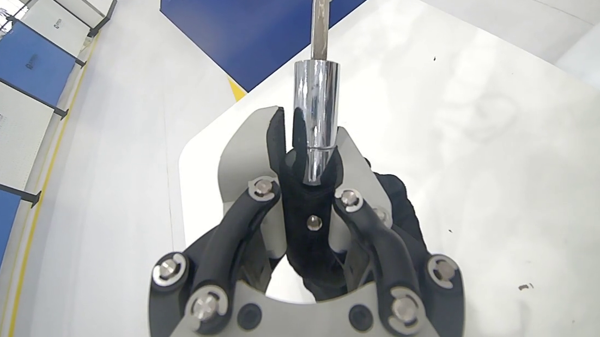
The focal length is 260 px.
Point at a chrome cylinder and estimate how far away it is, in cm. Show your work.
Location: (315, 75)
Edge pixels: (315, 184), (317, 60)
Size in the image = √((317 - 315)² + (184 - 60)²) = 124 px
Actual size ≈ 5.0 cm
Depth = focal length · actual size / size in the image = 260 · 5.0 / 124 = 10.5 cm
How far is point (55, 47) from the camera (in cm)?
394.9
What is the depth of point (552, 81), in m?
0.30
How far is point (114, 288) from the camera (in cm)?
137.3
